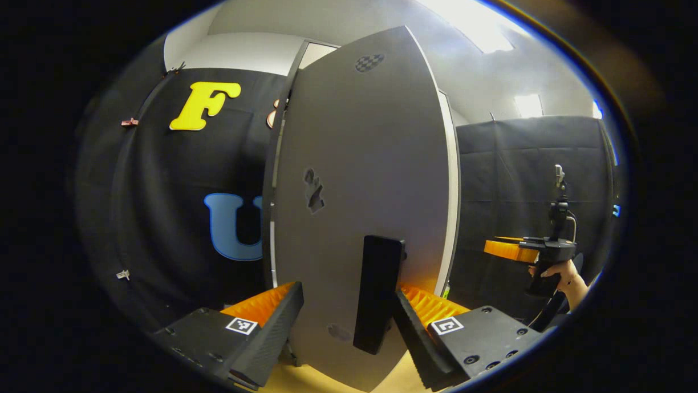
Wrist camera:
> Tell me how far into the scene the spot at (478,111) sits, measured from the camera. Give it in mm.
1684 mm
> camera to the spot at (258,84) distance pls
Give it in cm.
63.5 cm
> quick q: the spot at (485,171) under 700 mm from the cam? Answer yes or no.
no
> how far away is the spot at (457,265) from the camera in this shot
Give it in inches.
45.3 in
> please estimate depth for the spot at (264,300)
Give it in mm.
97 mm
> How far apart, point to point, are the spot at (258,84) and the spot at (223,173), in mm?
516 mm
